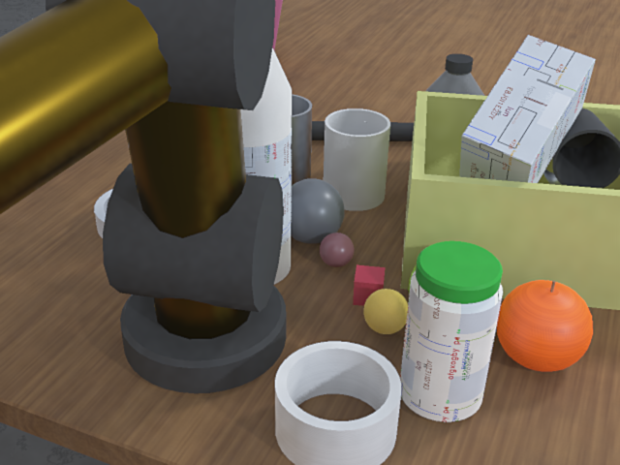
### Which is the closer of the two, the mug at (356,156) or the box at (526,113)?
the box

### Which is the closer of the two, the spot at (274,237) or the ball at (336,250)?
the spot at (274,237)

### Which is the closer of the two, the spot at (309,81) or the spot at (58,88)?
the spot at (58,88)

